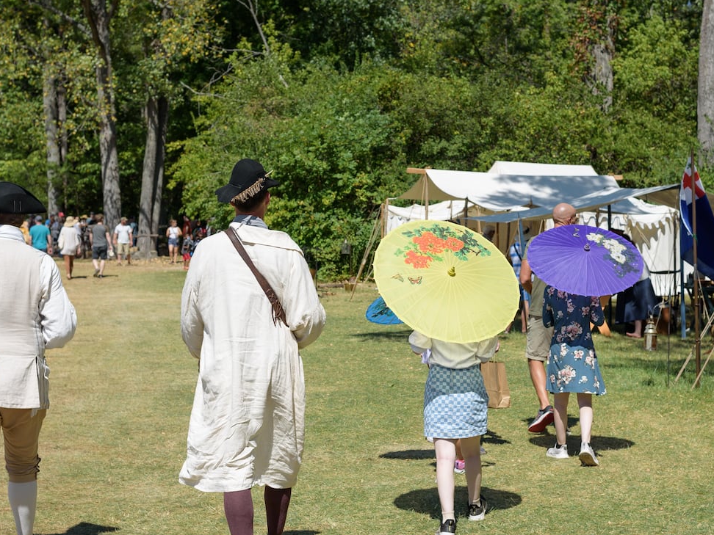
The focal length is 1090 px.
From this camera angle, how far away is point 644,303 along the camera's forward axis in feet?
55.7

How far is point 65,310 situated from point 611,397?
23.7 feet

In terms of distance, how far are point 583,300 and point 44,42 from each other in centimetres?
3406

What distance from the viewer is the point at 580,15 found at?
2943 centimetres

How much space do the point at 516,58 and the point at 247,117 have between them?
16388 mm

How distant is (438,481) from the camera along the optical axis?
19.4 feet

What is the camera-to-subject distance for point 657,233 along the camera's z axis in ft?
68.9

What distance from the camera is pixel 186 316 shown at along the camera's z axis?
196 inches

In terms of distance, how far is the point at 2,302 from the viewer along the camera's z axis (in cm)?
506

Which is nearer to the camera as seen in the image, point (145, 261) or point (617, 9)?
point (617, 9)

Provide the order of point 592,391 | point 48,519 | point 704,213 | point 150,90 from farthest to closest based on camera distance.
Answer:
point 150,90 → point 704,213 → point 592,391 → point 48,519

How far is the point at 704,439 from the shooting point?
30.0ft

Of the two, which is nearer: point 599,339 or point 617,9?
point 599,339

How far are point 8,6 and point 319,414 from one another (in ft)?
111

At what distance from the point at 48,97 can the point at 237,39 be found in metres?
8.52

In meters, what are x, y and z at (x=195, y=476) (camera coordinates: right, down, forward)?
(-0.71, 0.93, 4.83)

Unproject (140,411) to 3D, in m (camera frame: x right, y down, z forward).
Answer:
(-2.06, 1.37, 10.42)

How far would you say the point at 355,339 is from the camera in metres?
16.7

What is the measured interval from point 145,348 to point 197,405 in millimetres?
10819

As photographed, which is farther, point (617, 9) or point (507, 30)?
point (507, 30)

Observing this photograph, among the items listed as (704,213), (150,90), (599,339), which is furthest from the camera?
(150,90)

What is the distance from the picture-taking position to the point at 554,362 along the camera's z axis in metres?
7.81

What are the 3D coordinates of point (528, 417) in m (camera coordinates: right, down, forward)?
(1.60, 1.40, 10.15)
